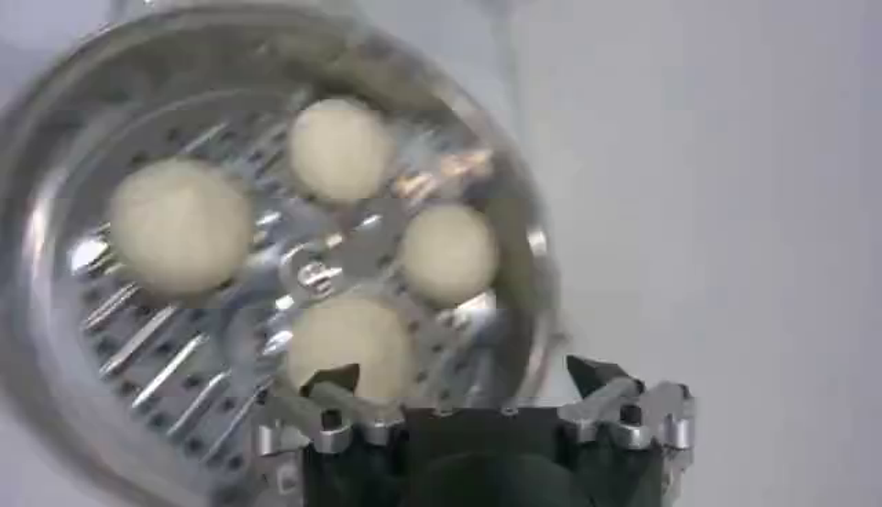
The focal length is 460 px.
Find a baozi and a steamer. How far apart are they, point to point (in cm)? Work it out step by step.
Baozi: pixel (449, 252), depth ~ 32.7 cm
Steamer: pixel (83, 166), depth ~ 25.5 cm
Offset across the image ~ 21.3 cm
Depth offset = 32.7 - 25.5 = 7.2 cm
Total distance = sqrt(offset across the image**2 + depth offset**2) = sqrt(21.3**2 + 7.2**2) = 22.5 cm
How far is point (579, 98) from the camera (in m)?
0.581
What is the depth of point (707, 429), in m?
0.416
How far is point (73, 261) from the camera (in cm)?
24.2
